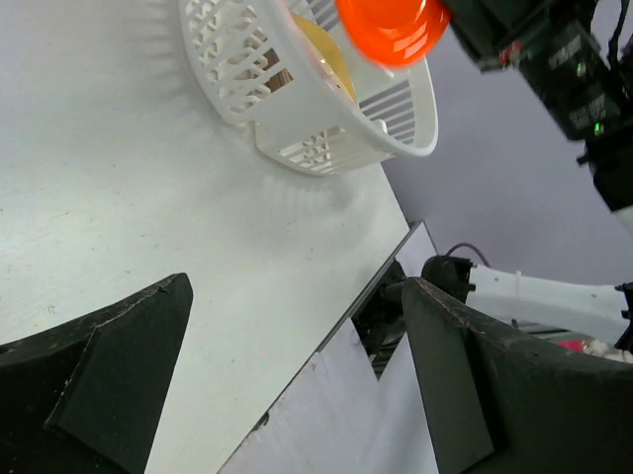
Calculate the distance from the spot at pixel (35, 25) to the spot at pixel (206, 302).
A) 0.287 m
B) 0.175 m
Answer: A
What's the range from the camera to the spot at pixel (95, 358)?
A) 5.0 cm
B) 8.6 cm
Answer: B
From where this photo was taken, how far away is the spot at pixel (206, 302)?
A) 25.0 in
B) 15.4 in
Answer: B
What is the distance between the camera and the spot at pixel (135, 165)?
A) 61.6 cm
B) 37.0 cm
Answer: B
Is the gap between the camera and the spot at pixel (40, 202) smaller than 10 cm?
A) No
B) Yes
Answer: A
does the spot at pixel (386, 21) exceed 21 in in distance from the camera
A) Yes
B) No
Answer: B
